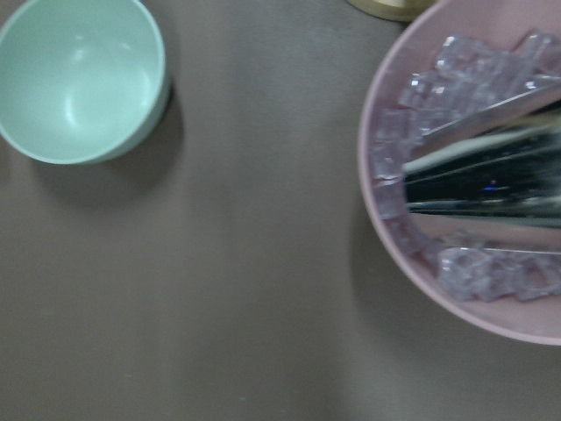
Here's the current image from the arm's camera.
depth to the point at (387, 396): 309 mm
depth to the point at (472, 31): 255 mm
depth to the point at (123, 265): 308 mm
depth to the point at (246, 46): 318 mm
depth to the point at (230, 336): 307 mm
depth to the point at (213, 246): 310 mm
